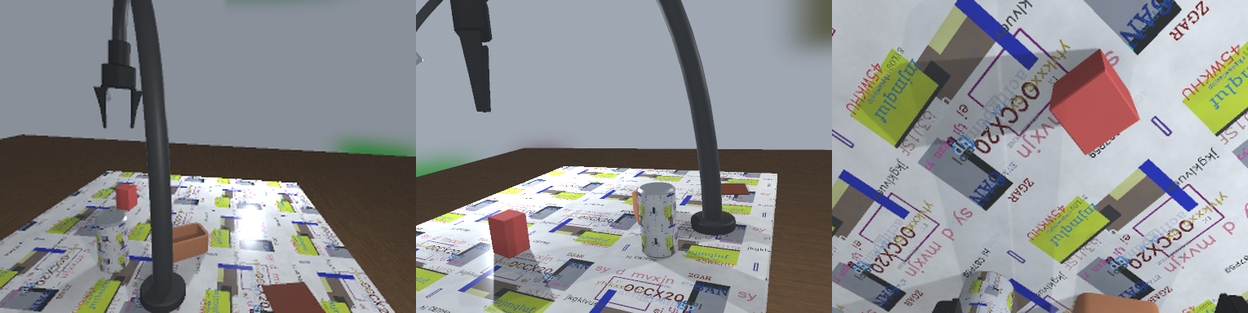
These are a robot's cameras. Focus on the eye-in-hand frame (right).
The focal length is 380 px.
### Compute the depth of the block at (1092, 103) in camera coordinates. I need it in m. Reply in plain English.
About 0.293 metres from the camera.

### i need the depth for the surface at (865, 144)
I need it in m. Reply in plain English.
Maybe 0.411 metres.

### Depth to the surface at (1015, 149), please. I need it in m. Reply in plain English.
Looks like 0.399 metres.

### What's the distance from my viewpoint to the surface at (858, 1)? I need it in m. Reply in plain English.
0.350 metres from the camera.

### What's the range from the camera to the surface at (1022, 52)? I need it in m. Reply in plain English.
0.356 metres, roughly.

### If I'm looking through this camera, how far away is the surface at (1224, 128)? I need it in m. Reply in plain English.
Somewhere near 0.369 metres.

